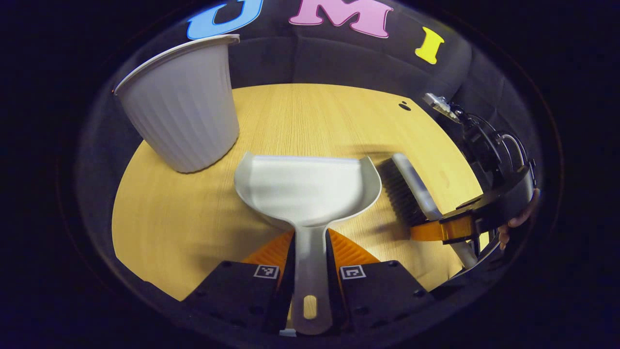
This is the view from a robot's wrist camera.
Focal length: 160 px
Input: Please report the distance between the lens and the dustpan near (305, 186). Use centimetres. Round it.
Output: ~19 cm
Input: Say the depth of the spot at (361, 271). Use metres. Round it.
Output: ~0.07 m
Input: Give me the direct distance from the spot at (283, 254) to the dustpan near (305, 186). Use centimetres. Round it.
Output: ~11 cm
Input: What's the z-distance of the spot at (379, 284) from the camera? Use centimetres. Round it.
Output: ~5 cm
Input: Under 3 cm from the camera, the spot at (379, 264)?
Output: no
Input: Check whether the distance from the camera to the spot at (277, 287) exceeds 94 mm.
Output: no
